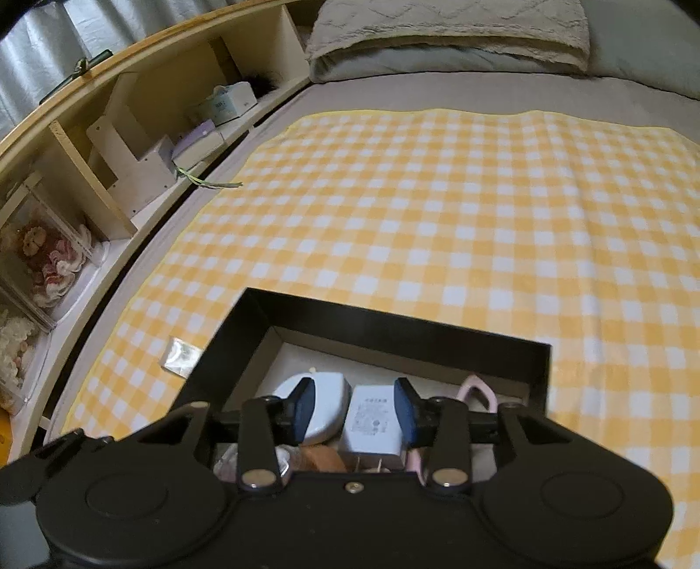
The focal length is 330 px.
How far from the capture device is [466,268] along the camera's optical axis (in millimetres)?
272

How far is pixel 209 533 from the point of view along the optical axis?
0.039m

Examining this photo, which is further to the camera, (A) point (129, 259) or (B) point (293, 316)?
(A) point (129, 259)

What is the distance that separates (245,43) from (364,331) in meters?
1.003

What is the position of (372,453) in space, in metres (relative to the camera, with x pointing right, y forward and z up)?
(0.008, 0.161, -0.080)

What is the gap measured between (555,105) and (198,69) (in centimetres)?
90.6

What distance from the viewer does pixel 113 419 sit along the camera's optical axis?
24.6 centimetres

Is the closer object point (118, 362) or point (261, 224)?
point (118, 362)

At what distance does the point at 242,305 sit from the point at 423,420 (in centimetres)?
16.1

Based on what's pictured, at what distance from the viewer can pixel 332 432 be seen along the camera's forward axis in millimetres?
198

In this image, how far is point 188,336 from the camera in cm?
29.3

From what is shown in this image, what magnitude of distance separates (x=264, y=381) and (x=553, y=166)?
0.393 meters

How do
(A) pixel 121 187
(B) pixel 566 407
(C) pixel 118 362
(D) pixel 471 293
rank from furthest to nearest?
(A) pixel 121 187, (C) pixel 118 362, (D) pixel 471 293, (B) pixel 566 407

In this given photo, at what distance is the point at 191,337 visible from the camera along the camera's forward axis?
0.291m

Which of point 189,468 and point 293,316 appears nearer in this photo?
point 189,468

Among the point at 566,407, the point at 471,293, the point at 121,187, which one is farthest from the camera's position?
the point at 121,187

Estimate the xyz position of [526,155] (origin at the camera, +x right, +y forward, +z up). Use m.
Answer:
(0.218, 0.349, 0.192)

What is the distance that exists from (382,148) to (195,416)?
17.65 inches

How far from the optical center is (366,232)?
33.2 cm

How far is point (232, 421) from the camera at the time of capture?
0.088 meters

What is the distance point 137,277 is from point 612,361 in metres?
0.544

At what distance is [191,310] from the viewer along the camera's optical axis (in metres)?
0.314

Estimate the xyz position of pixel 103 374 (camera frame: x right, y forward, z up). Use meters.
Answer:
(-0.295, 0.288, -0.082)
